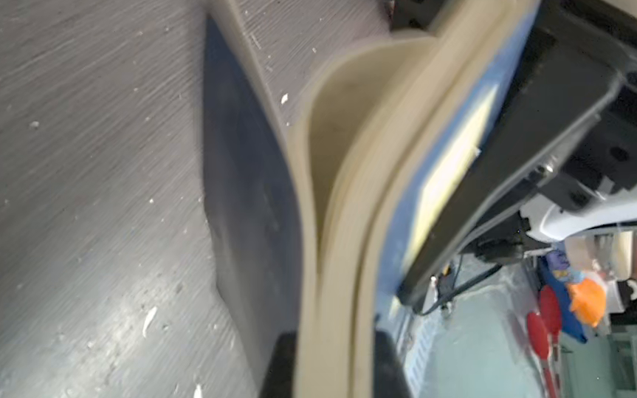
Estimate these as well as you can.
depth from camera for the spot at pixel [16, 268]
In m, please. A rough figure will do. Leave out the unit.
0.26
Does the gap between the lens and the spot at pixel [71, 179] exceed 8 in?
yes
